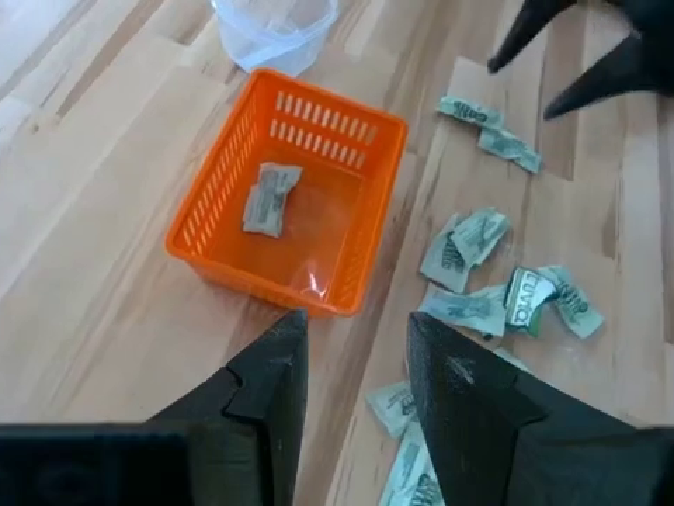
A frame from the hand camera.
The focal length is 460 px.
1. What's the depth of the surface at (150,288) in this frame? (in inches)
Its depth is about 11.1 in.
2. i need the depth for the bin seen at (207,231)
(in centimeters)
Roughly 29.1 cm from the viewpoint.
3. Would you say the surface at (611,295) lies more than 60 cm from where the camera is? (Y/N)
N.
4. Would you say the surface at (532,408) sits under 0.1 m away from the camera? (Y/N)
Y.
